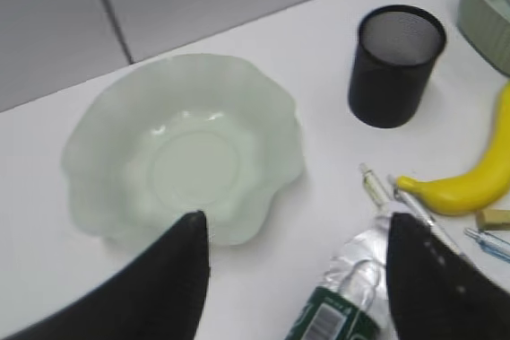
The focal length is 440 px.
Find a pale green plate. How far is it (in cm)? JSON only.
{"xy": [195, 132], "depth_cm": 46.9}
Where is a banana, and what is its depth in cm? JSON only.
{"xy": [457, 196], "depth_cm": 39.2}
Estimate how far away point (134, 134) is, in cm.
45.6
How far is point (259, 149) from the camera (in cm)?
44.7
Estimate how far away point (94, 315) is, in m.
0.072
